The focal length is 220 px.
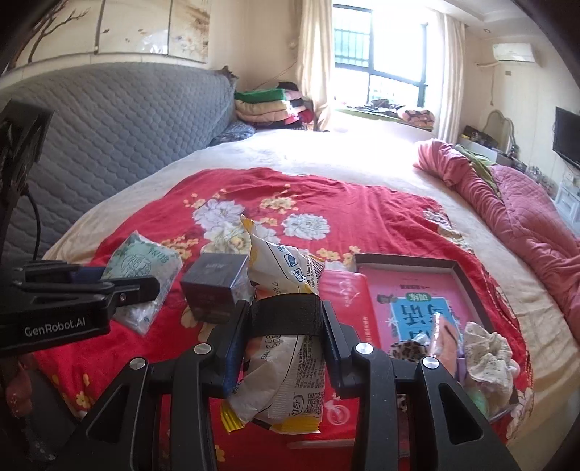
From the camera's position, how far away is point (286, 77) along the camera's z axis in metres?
2.155

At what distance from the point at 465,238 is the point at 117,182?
1168 millimetres

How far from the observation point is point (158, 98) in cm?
76.9

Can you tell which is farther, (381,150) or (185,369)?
(381,150)

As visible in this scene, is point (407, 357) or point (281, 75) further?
point (281, 75)

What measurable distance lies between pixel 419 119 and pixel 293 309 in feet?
10.723

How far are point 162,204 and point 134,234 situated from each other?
0.443 m

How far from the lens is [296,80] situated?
2.168 meters

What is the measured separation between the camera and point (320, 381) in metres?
0.087

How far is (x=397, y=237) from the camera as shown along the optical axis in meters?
0.452

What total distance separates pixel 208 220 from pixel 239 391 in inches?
18.39

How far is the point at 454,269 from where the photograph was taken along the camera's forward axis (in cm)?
34.2

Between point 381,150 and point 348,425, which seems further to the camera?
point 381,150

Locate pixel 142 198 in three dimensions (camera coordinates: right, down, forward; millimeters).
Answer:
(-453, -159, 593)

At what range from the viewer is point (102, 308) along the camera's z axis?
0.075 metres

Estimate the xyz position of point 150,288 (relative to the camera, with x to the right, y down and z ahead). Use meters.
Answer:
(-0.095, 0.029, 0.135)

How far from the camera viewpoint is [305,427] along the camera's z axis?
8.1 cm
